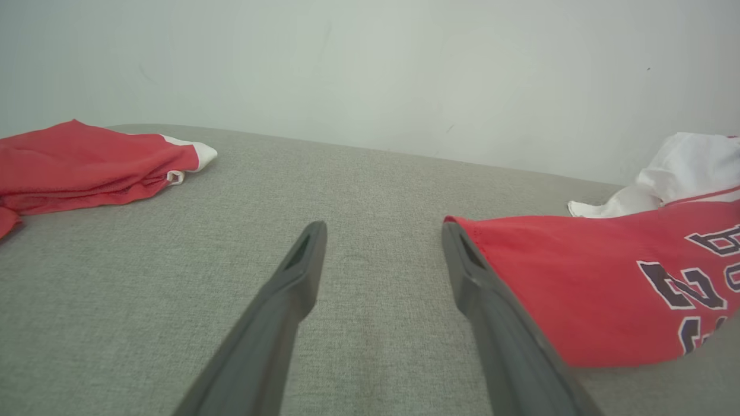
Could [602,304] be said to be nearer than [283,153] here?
Yes

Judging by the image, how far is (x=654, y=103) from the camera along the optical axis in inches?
24.04

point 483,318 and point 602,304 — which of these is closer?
point 483,318

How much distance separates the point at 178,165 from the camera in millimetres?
274

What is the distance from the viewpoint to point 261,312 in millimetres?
70

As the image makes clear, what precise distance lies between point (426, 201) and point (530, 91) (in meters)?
0.44

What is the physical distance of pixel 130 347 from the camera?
0.508ft

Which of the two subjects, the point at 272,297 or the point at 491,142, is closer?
the point at 272,297

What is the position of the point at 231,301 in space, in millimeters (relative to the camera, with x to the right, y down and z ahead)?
(-90, 61, 185)

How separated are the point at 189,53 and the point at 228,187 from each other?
38.2cm

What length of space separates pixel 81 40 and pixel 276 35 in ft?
1.11

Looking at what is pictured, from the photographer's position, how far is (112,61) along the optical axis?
1.663 feet

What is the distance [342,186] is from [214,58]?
15.76 inches

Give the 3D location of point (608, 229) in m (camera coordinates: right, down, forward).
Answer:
(0.226, 0.020, 0.262)

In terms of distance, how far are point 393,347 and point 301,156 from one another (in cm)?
26.5

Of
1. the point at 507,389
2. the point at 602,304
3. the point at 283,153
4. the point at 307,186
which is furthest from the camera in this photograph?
the point at 283,153

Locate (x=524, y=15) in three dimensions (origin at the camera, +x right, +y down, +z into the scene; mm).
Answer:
(276, -344, 512)

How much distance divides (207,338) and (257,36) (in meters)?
0.51

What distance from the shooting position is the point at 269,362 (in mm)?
62

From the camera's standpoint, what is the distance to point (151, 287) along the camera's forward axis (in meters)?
0.18

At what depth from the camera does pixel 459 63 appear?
1.799 ft

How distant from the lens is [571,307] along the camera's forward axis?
0.662ft

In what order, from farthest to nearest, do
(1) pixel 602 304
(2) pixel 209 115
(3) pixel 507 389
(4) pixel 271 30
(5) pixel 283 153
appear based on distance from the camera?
(2) pixel 209 115
(4) pixel 271 30
(5) pixel 283 153
(1) pixel 602 304
(3) pixel 507 389
